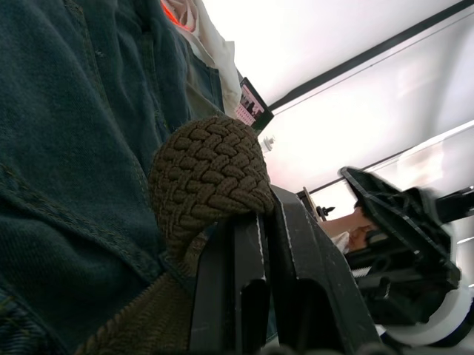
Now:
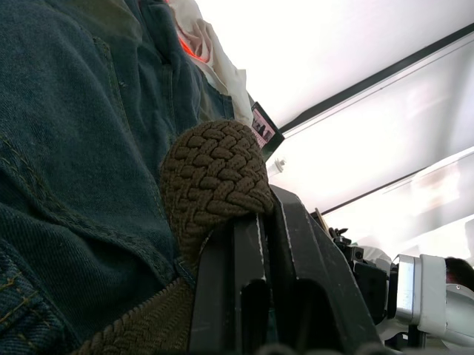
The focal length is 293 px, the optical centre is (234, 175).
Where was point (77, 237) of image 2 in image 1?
[51, 232]
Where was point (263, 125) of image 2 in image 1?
[252, 102]
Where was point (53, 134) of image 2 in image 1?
[19, 113]
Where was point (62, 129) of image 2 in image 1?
[30, 106]
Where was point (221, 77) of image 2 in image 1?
[208, 48]
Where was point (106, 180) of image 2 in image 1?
[84, 165]
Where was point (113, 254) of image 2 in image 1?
[95, 248]
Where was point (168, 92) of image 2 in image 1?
[153, 66]
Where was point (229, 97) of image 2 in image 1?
[217, 70]
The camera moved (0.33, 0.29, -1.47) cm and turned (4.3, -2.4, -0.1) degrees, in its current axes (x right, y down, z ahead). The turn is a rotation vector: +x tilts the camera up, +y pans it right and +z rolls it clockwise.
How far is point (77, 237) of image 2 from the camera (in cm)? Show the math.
Same point in image 1: (51, 232)
Lens distortion: small
Corrected for the turn = (51, 232) rotated by (-4.3, 2.4, 0.1) degrees = (65, 253)
Parallax in y = 253 − 237 = 16 px
Pixels from centre = 253 − 175 = 78 px
Depth = (focal length × move down − pixels from centre × move ahead) ÷ parallax = (293 × 0.29 − 78 × (-1.47)) ÷ 16 = (84.97 − (-114.66)) ÷ 16 = 199.63 ÷ 16 = 12.5 cm
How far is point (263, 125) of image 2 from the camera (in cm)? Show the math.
Same point in image 1: (252, 102)
Lens distortion: small
Corrected for the turn = (252, 102) rotated by (-4.3, 2.4, 0.1) degrees = (264, 125)
Parallax in x = 264 − 263 = 1 px, too small to triangulate
Depth ≈ 114.0 cm
